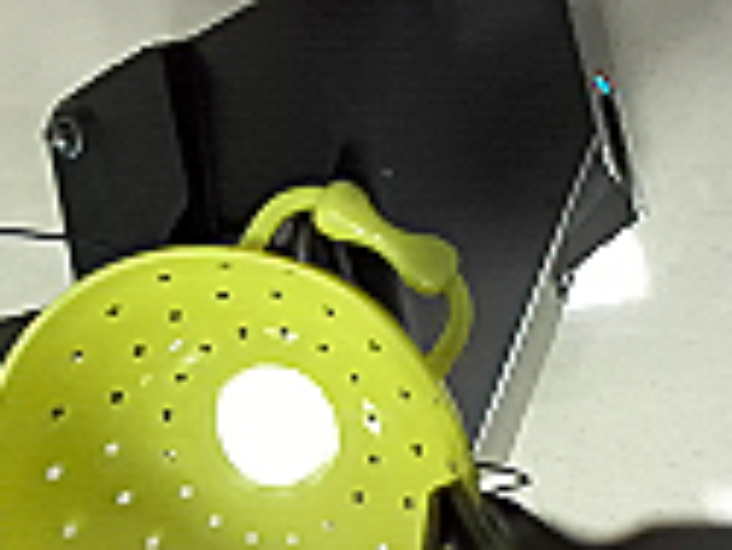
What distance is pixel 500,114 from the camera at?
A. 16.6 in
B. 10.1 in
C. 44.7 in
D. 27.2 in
A

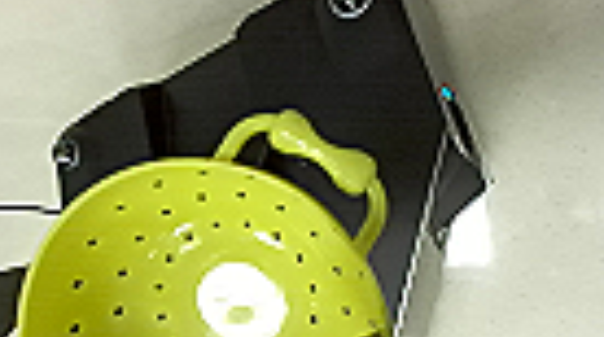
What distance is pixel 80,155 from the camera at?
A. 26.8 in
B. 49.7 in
A

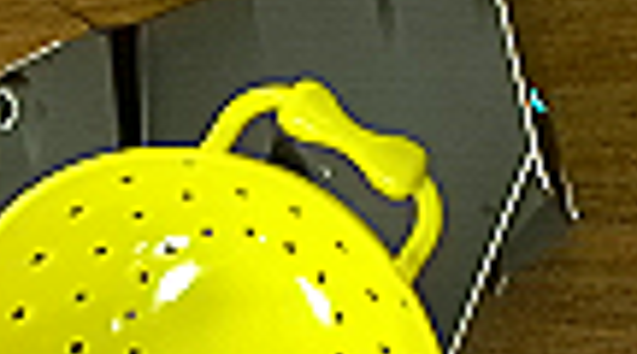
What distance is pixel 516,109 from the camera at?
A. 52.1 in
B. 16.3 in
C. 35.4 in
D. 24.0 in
B

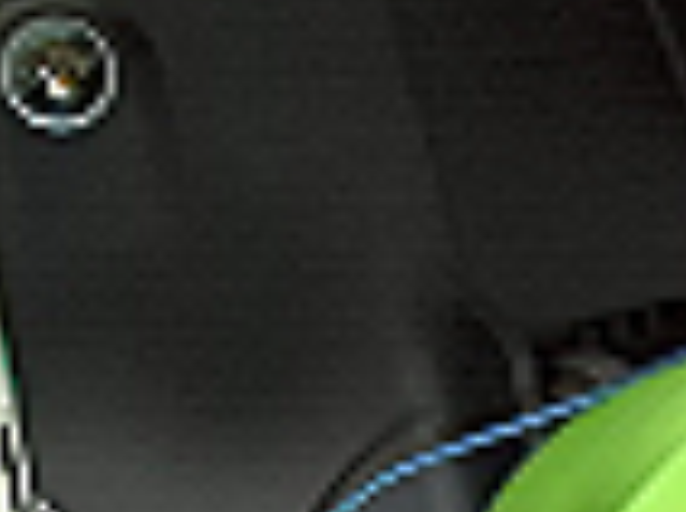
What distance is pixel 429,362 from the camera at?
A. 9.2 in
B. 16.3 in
B

